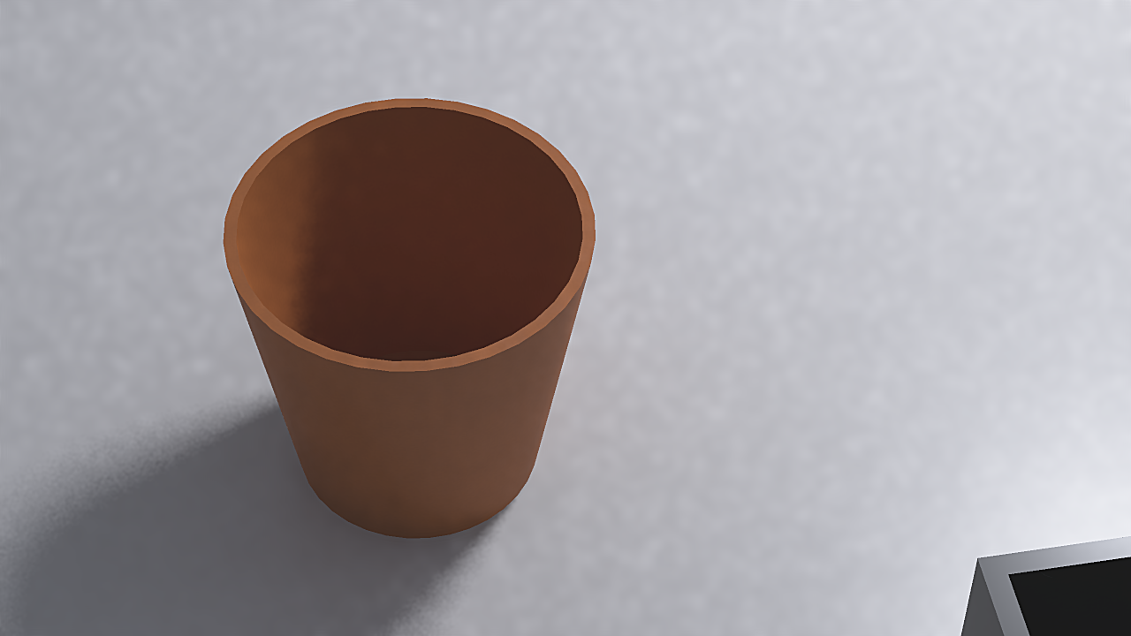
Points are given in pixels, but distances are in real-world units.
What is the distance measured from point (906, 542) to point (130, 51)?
0.271m

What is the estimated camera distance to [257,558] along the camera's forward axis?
0.681 meters

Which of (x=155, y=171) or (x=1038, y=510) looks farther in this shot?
(x=155, y=171)

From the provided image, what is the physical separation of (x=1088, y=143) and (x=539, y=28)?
0.526ft

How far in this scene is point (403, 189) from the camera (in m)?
0.687

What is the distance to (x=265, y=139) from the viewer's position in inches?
30.50

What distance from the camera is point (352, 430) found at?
0.644m

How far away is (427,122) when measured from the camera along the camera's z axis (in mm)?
674

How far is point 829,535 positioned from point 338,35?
0.220 metres

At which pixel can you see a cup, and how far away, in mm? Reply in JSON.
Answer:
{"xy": [412, 282], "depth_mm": 705}

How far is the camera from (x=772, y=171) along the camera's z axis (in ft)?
2.524

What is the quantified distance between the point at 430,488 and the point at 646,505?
6.0 cm

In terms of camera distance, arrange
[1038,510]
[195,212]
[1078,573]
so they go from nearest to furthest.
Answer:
1. [1078,573]
2. [1038,510]
3. [195,212]

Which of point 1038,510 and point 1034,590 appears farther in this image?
point 1038,510

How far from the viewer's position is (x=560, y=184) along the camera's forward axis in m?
0.660

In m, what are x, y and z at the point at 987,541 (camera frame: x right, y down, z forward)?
(0.104, 0.055, 0.687)

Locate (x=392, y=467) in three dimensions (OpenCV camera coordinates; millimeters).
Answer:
(-41, 35, 655)

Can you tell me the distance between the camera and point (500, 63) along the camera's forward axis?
796 mm
